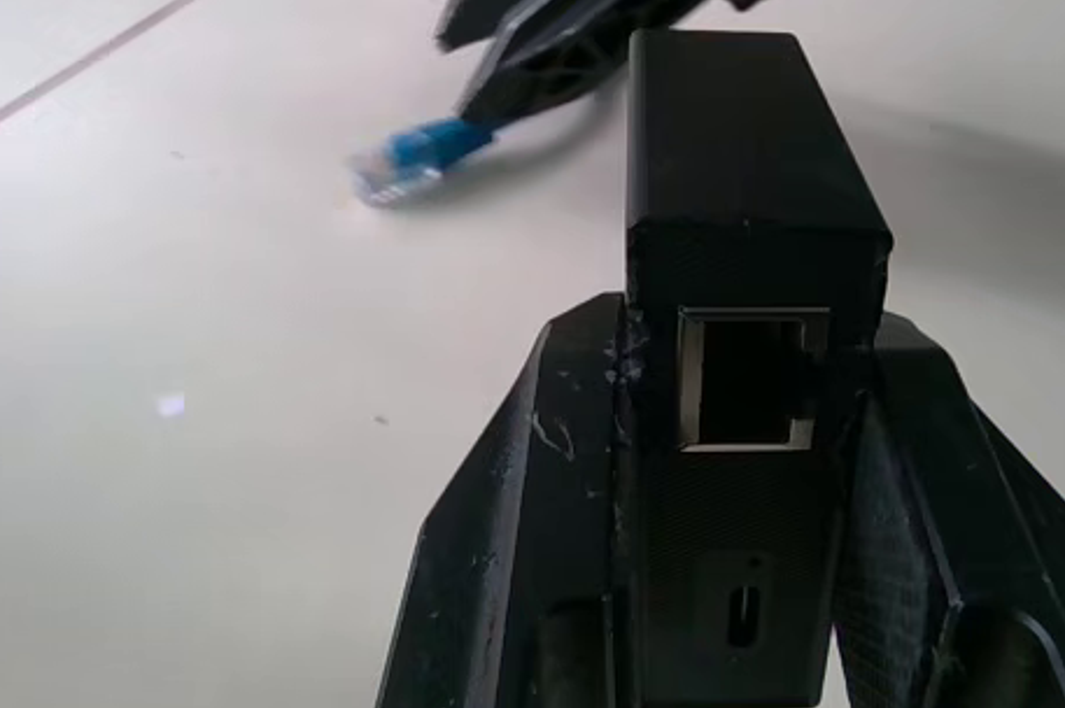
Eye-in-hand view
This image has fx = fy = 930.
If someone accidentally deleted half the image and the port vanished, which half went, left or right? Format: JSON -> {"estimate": "right"}
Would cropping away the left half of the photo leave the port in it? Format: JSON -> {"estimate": "yes"}
